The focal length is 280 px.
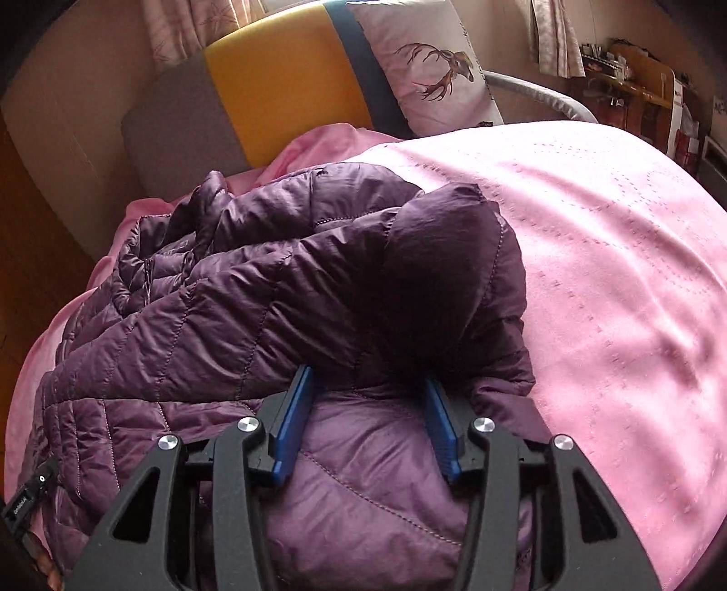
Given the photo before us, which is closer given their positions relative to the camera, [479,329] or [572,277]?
[479,329]

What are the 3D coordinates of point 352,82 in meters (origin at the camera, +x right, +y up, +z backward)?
(-0.030, 0.626, -0.601)

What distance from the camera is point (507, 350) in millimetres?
87

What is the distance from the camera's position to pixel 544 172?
16.6 centimetres

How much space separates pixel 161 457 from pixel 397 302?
0.093 m

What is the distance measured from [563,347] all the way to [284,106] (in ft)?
2.717

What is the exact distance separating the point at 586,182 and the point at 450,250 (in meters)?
0.178

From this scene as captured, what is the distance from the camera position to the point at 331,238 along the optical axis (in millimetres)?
114

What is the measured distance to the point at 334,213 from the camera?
5.81 inches

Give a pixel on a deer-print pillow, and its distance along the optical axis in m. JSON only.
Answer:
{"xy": [427, 68], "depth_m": 0.506}

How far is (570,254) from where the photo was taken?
123 mm

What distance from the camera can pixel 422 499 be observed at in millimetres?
61

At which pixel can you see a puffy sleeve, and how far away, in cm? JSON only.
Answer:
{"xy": [436, 273], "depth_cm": 9.0}

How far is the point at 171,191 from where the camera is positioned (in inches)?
26.39

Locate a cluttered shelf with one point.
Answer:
[636,77]

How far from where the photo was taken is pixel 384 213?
0.351ft

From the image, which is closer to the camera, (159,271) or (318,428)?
(318,428)

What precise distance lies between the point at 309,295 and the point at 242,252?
0.071 metres

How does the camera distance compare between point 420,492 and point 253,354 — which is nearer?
point 420,492

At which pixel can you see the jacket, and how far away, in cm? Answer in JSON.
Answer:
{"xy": [227, 309], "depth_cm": 11.9}

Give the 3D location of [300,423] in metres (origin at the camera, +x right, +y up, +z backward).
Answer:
(-0.022, -0.041, -0.087)

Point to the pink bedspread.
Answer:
(614, 273)
